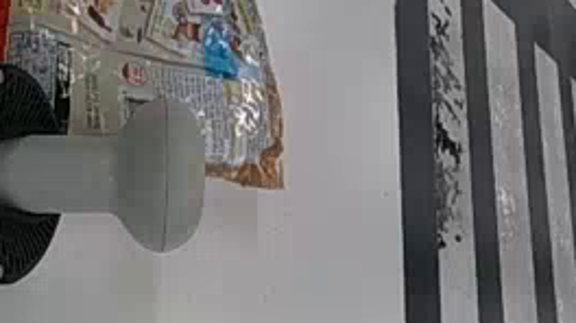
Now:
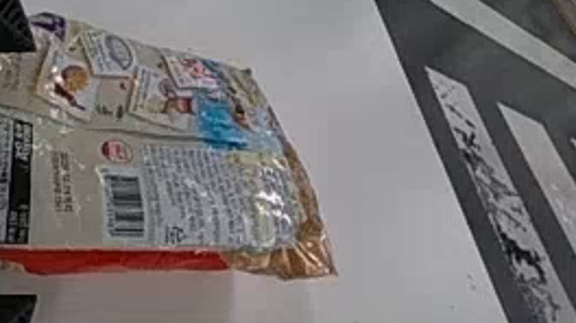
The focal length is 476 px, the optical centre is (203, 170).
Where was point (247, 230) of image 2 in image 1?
[226, 151]
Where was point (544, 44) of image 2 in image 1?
out of view
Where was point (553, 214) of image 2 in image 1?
[488, 113]
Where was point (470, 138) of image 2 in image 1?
[442, 26]
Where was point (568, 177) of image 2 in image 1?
[515, 81]
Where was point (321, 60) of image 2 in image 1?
out of view
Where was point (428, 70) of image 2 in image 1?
out of view
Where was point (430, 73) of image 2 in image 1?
out of view
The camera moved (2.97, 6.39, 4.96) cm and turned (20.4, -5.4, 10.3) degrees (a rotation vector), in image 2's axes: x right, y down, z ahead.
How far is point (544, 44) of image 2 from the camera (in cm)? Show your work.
In image 1: out of view, so can't triangulate
Estimated depth ≈ 454.9 cm
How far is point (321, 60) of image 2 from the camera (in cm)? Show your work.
In image 1: out of view, so can't triangulate
Estimated depth ≈ 48.8 cm
